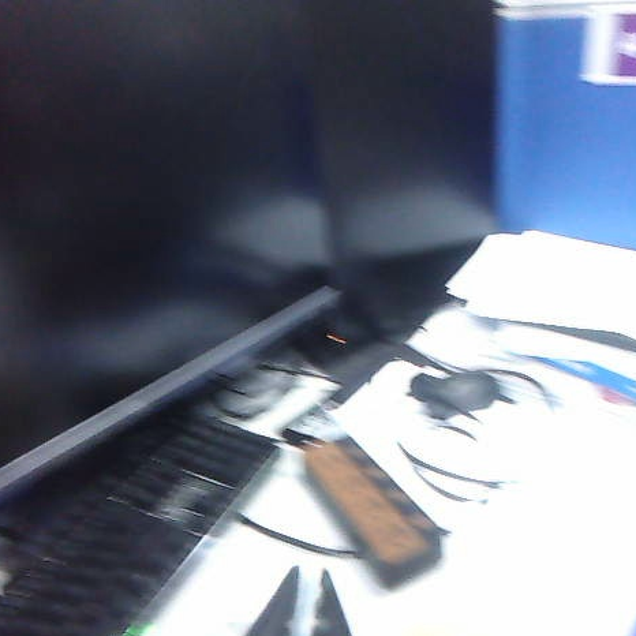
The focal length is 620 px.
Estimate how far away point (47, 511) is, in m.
0.646
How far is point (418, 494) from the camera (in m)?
0.658
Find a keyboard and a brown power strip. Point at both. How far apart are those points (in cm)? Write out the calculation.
Keyboard: pixel (119, 539), depth ≈ 57.0 cm
Brown power strip: pixel (395, 532), depth ≈ 57.0 cm
Gap in the image plane ≈ 25.2 cm
Depth gap = 57.0 - 57.0 = 0.0 cm
Straight-line distance = √(gap in the image plane² + depth gap²) = √(25.2² + 0.0²) = 25.2 cm
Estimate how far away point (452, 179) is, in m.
0.946
